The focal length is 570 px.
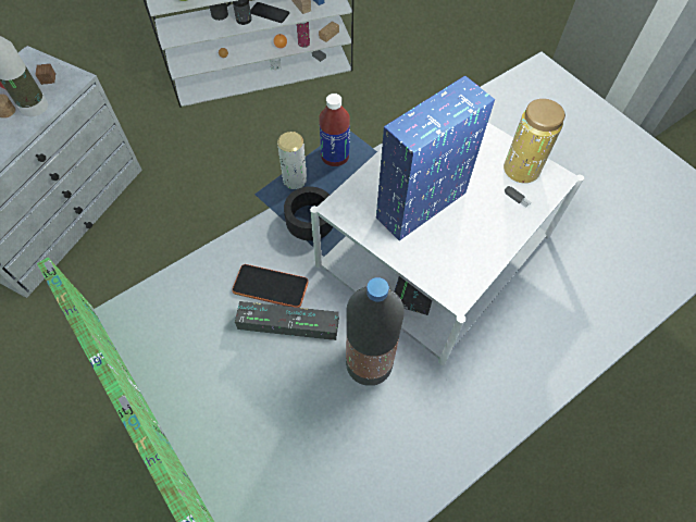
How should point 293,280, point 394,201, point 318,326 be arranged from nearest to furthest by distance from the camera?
point 394,201, point 318,326, point 293,280

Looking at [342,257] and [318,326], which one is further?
[342,257]

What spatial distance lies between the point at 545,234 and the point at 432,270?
38.5cm

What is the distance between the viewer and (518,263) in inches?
45.99

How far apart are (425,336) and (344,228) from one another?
27.2cm

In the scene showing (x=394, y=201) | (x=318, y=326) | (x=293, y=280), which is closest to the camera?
(x=394, y=201)

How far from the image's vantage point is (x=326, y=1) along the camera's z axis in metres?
2.47

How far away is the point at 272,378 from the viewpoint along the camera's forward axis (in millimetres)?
1056

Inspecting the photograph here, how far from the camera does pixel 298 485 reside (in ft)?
3.17

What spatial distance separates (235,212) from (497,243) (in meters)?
1.52

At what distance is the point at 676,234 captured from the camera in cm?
121.8

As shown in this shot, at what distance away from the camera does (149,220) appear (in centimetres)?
229.2

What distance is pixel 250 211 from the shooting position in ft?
7.60

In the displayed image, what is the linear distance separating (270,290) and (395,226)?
12.57 inches

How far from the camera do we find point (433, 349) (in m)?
1.07

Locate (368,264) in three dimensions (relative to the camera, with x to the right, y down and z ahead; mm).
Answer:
(41, 8, 1165)

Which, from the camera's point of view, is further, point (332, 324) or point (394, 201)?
point (332, 324)

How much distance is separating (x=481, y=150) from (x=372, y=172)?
0.21 meters

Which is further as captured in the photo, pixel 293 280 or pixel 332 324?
pixel 293 280

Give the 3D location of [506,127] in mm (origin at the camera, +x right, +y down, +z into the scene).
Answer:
(376, -317, 1364)

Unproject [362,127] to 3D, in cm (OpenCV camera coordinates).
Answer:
(6.5, -59.0, 254.1)

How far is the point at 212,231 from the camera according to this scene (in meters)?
2.27

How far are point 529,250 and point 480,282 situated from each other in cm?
30.1
